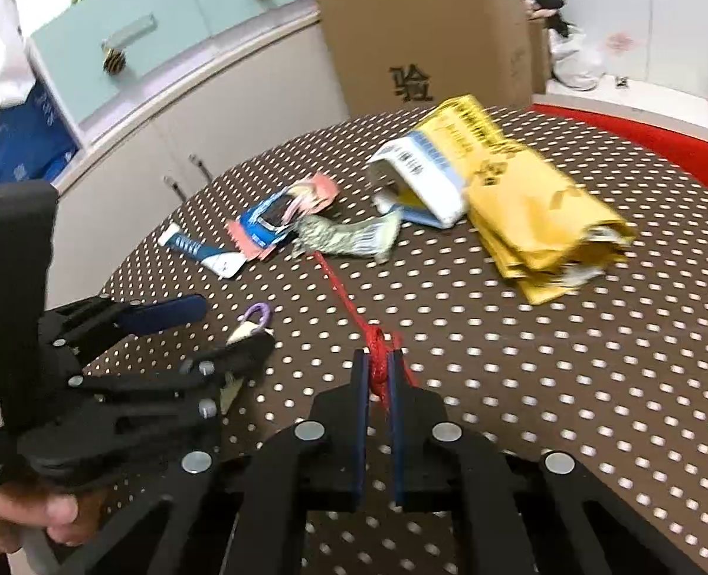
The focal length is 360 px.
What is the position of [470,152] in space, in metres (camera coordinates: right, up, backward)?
(0.075, 0.088, -0.216)

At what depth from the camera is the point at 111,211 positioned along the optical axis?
1.828ft

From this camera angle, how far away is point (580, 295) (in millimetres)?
159

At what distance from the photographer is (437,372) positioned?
0.161 metres

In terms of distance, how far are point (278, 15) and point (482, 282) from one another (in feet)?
3.183

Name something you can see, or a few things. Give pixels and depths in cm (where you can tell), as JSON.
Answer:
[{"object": "red cord", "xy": [344, 296]}, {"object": "polka-dot table", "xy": [612, 379], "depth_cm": 12.9}]

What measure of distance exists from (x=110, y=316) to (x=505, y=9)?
0.868 metres

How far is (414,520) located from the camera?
0.400 feet

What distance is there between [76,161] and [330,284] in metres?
0.644

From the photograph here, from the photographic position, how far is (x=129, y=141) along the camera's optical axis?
54.0cm

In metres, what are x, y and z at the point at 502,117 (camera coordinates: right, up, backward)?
(0.133, 0.155, -0.285)

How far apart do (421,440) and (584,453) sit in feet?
0.304

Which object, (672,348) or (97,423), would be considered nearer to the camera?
(97,423)

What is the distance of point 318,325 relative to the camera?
0.649ft

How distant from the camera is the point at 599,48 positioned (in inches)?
34.25

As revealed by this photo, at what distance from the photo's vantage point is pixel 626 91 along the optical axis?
82.2 cm

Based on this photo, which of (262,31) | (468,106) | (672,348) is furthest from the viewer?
(262,31)

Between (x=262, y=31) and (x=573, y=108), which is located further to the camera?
(x=573, y=108)
